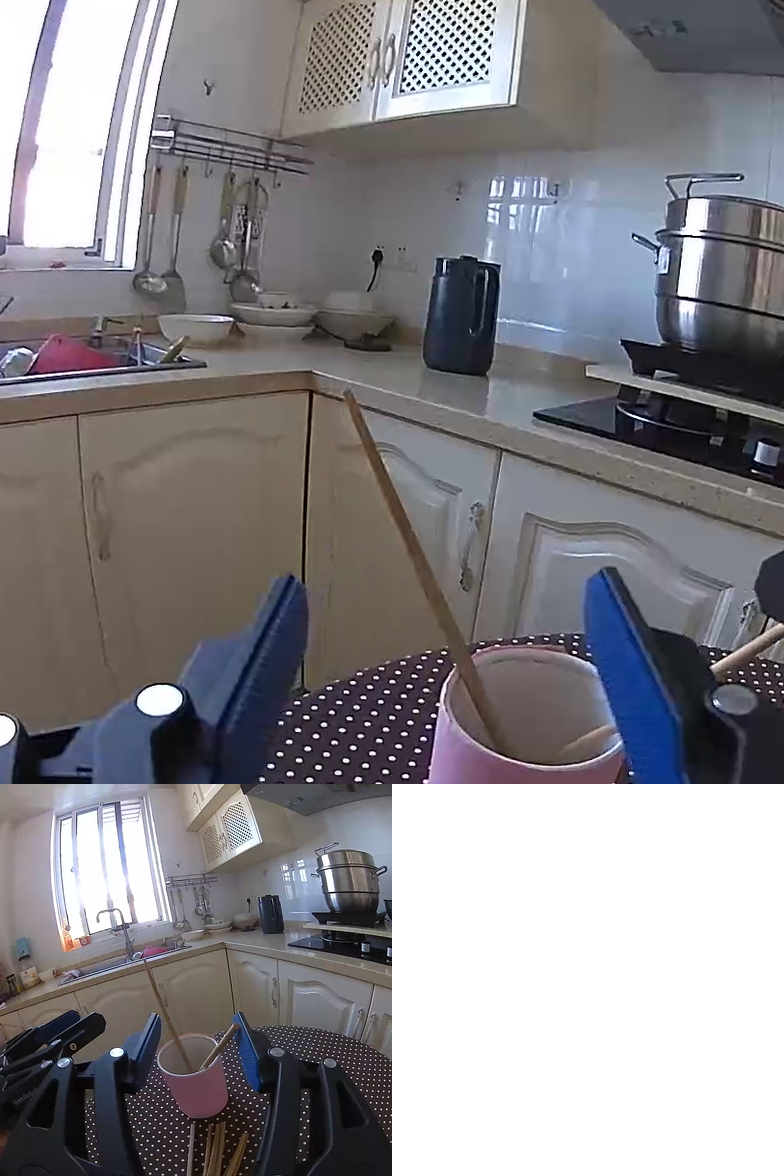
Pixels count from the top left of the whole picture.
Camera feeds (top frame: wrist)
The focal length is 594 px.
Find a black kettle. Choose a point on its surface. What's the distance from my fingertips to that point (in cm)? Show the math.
Where the fingertips would meet: pixel (442, 586), depth ~ 13.1 cm
Black kettle: pixel (462, 314), depth ~ 114.1 cm
Ahead = object depth - fingertip depth = 114.1 - 13.1 = 101.0 cm
Right of the fingertips ~ 3.6 cm
Down from the fingertips ~ -26.5 cm
Total distance = sqrt(ahead**2 + right**2 + down**2) = sqrt(101.0**2 + 3.6**2 + (-26.5)**2) = 104.5 cm
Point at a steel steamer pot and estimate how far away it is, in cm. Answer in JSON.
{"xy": [738, 279], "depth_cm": 76.2}
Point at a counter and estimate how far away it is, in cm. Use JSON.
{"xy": [265, 387], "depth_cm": 96.4}
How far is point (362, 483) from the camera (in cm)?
100.1
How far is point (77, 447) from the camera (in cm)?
71.9
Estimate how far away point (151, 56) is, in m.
1.126
